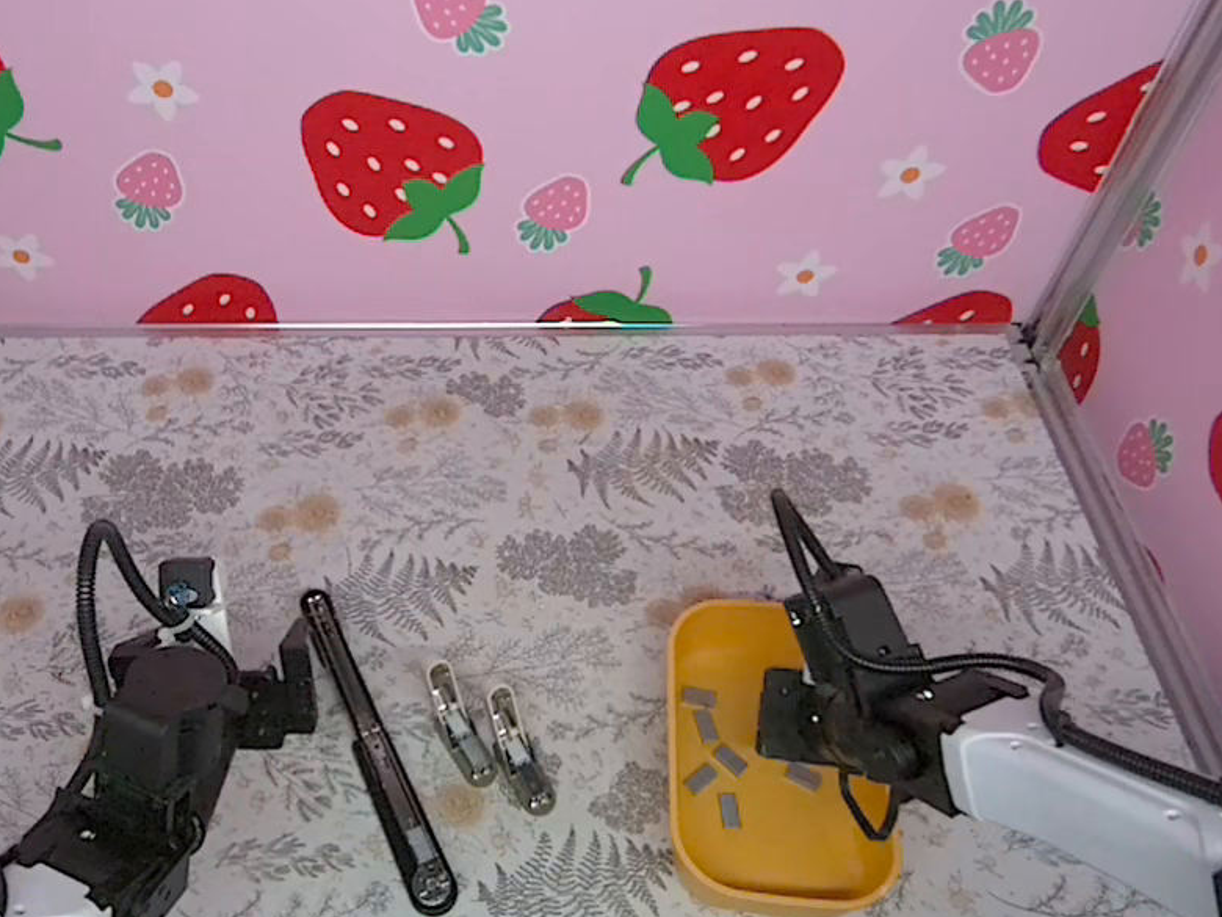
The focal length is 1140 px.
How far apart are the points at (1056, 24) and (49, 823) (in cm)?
102.7
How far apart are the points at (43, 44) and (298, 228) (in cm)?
29.0
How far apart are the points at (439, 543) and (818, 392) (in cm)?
43.8
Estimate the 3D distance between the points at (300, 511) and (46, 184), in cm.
40.9
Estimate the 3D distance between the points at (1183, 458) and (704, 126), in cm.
54.2
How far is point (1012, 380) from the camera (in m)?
1.204
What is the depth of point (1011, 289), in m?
1.229
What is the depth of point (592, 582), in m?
1.040
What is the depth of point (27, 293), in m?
1.233
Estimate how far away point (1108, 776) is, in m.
0.550
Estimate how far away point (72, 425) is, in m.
1.160
